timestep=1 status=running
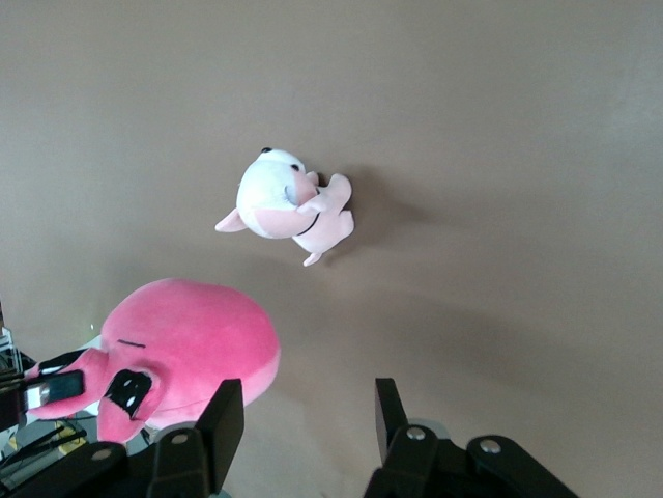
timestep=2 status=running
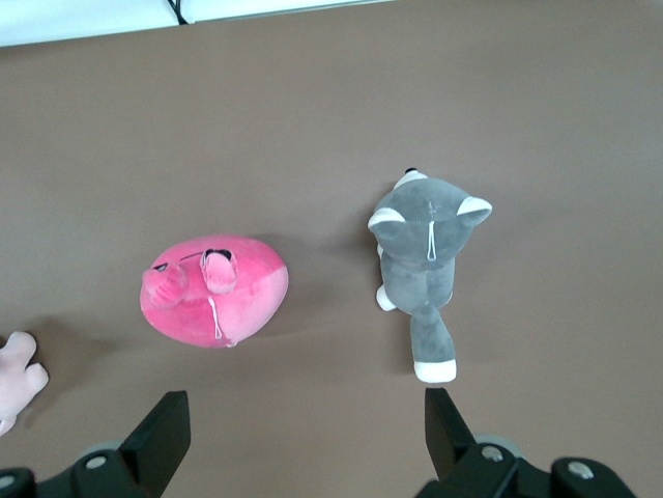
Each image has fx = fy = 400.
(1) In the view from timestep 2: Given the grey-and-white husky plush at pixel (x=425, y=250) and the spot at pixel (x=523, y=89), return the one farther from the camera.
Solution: The spot at pixel (x=523, y=89).
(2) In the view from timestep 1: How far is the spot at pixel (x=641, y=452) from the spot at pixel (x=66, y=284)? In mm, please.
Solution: 1305 mm.
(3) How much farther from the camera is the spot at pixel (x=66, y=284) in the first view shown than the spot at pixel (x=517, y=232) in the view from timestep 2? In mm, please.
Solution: 515 mm.
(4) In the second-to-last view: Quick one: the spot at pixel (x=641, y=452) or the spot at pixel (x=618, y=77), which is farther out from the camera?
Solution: The spot at pixel (x=641, y=452).
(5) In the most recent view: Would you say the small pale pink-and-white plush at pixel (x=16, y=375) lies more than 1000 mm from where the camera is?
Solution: No.
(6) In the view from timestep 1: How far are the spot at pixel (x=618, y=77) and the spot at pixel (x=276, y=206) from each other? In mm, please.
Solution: 395 mm.
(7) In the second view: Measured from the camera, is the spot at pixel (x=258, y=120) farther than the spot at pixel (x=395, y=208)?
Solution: Yes.
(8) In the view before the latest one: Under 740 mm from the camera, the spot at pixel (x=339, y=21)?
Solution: Yes.
